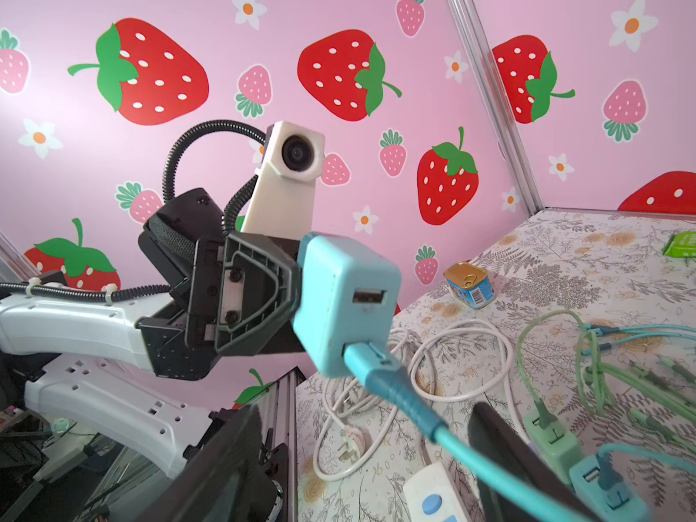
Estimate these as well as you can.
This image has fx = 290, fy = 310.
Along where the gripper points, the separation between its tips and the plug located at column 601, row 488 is 0.047m.
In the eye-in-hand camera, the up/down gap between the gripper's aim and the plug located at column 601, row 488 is 0.134m down.
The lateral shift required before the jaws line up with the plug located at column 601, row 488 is 0.161m to the right.
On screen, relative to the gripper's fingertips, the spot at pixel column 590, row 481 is lower.
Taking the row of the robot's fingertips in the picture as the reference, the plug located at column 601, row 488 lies below it.
